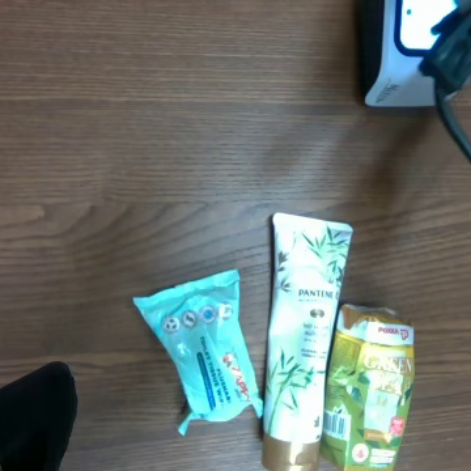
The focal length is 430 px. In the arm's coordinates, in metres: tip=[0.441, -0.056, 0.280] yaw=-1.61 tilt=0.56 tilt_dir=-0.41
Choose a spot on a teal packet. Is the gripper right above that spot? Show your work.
Teal packet: at (191, 313)
Going straight down, the gripper lands at: (217, 295)
Gap right in the image: about -0.020 m
Gap up in the image: about -0.014 m
Image right, in the arm's axes = (cos(yaw), sin(yaw)) = (cos(-1.61), sin(-1.61)) = (-0.039, -0.999)
Image up, in the arm's axes = (-sin(yaw), cos(yaw)) = (0.999, -0.039)
Move = gap right * image right + gap up * image up = -0.020 * (-0.039, -0.999) + (-0.014) * (0.999, -0.039) = (-0.013, 0.021) m
New position = tip + move = (0.441, -0.056) + (-0.013, 0.021) = (0.428, -0.035) m
Distance to move = sqrt((-0.013)^2 + 0.021^2) = 0.025 m
Lined up (within 0.02 m)? 0.025 >= 0.02, so no
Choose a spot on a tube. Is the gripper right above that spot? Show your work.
Tube: at (310, 240)
Going straight down, the gripper lands at: (217, 295)
Gap right in the image: about 0.079 m
Gap up in the image: about 0.048 m
Image right, in the arm's axes = (cos(yaw), sin(yaw)) = (cos(-1.61), sin(-1.61)) = (-0.039, -0.999)
Image up, in the arm's axes = (-sin(yaw), cos(yaw)) = (0.999, -0.039)
Move = gap right * image right + gap up * image up = 0.079 * (-0.039, -0.999) + 0.048 * (0.999, -0.039) = (0.045, -0.081) m
New position = tip + move = (0.441, -0.056) + (0.045, -0.081) = (0.486, -0.137) m
Distance to move = sqrt(0.045^2 + (-0.081)^2) = 0.093 m
Lined up (within 0.02 m)? 0.093 >= 0.02, so no
